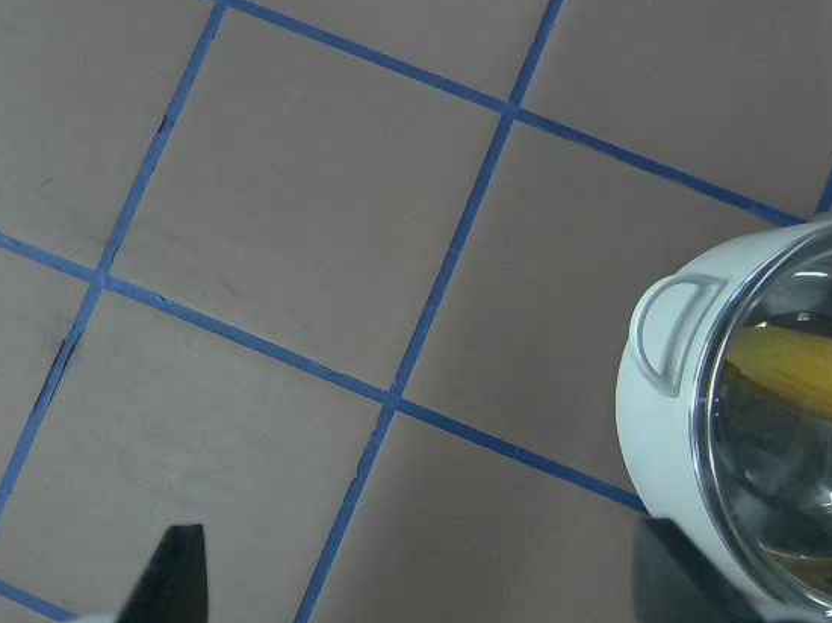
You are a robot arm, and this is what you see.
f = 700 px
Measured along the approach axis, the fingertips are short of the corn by 0.27 m.
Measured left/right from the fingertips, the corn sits 0.25 m to the right.
